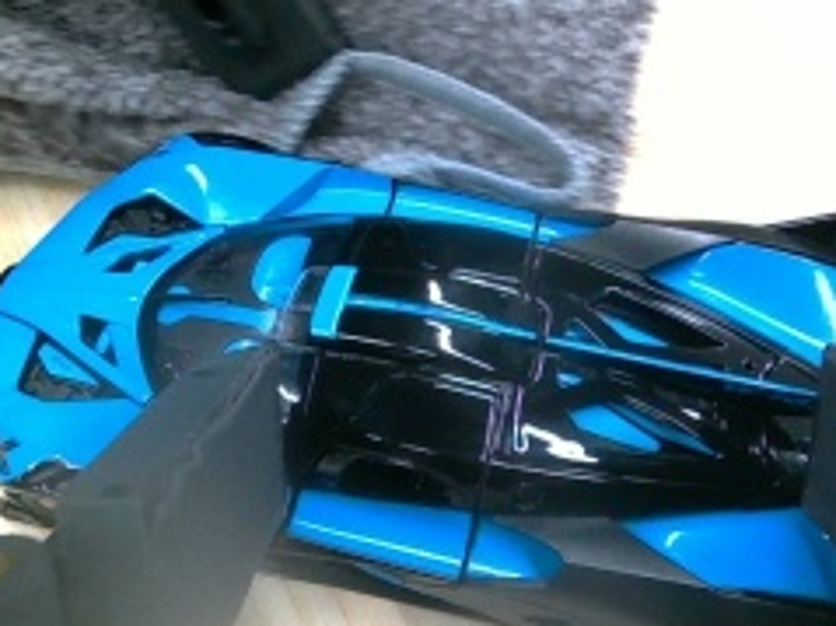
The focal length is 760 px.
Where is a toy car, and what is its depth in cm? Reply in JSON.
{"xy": [554, 361], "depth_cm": 10.3}
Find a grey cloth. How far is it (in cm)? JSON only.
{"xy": [19, 61], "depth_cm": 13.5}
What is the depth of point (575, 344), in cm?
10.3
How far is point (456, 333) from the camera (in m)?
0.103
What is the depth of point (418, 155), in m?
0.145
